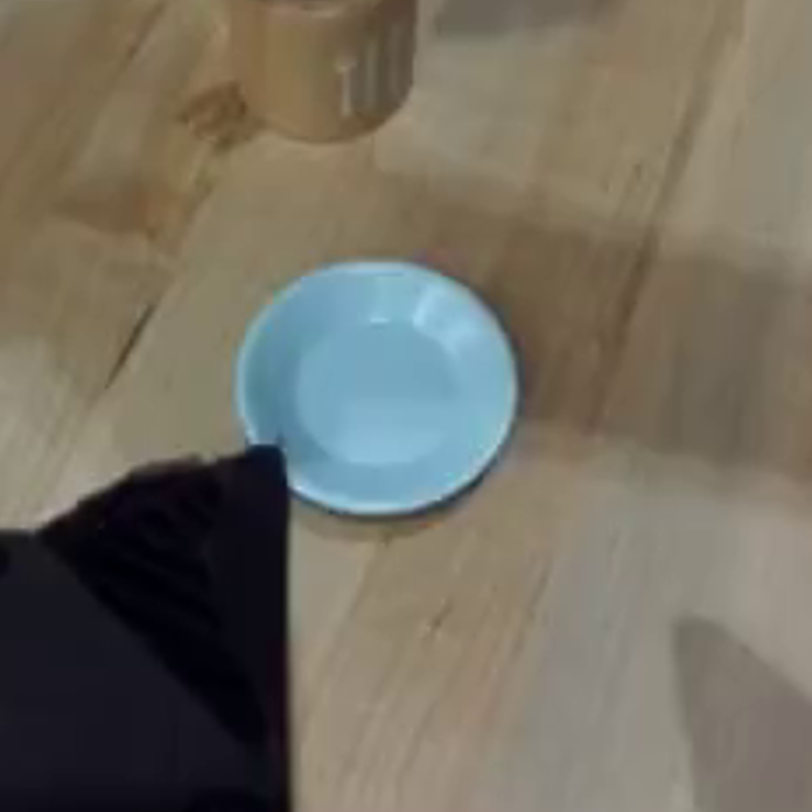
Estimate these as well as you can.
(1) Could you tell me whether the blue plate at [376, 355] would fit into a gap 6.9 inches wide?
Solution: yep
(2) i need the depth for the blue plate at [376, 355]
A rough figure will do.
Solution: The estimated depth of the blue plate at [376, 355] from the camera is 15 inches.
